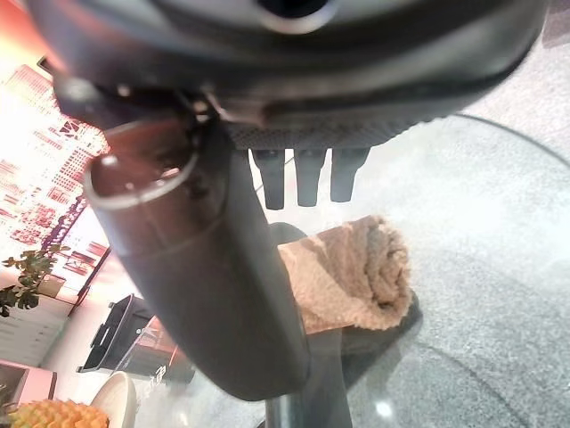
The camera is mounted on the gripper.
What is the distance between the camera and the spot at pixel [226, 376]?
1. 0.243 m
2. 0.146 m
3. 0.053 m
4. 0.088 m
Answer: 4
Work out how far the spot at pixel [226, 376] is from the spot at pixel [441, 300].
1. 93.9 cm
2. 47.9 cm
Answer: 2
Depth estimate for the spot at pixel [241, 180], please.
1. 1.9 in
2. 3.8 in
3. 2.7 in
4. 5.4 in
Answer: 3
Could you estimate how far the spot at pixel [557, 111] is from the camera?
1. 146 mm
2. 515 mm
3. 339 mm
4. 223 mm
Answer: 2
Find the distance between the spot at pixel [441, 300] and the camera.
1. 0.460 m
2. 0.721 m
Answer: 1
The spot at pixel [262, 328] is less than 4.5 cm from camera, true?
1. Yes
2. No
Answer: 2
